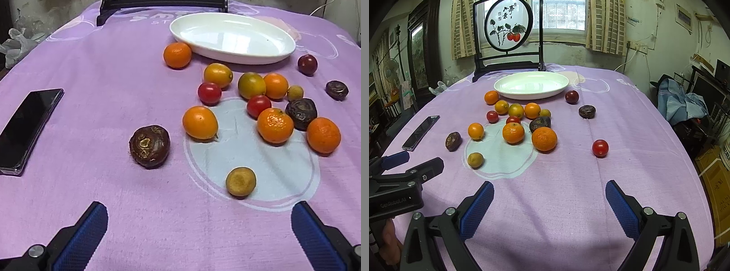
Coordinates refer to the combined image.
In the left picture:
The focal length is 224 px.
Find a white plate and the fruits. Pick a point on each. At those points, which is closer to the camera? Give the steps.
White plate: at (233, 38), depth ≈ 44.1 cm
Fruits: at (275, 125), depth ≈ 23.6 cm
Compare the depths: 23.6 < 44.1
Closer: fruits
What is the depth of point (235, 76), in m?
0.345
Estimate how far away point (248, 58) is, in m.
0.332
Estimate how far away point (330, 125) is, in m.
0.232
